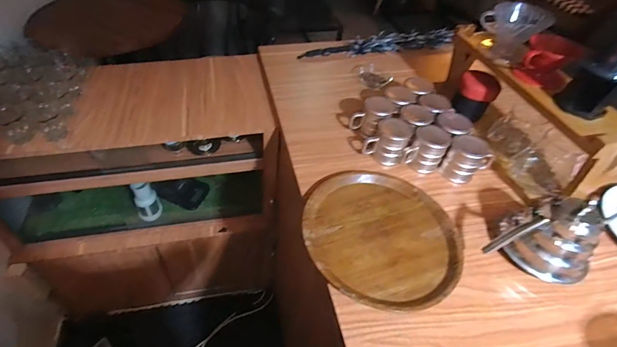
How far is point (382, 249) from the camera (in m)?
0.646
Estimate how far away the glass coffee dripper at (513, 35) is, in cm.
77.4
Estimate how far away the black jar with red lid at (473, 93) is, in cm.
85.3
